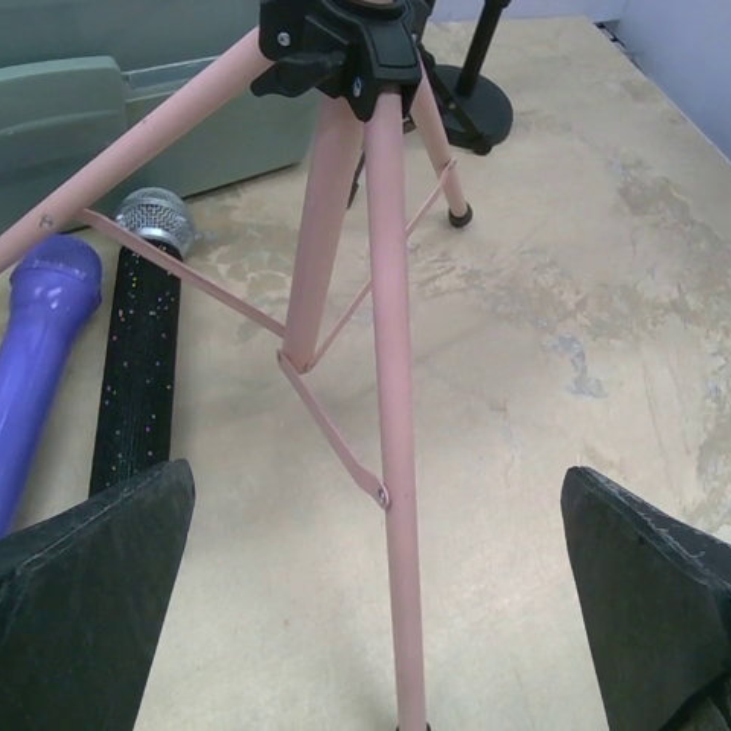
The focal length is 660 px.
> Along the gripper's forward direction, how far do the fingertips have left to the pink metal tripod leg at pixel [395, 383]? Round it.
Roughly 8 cm.
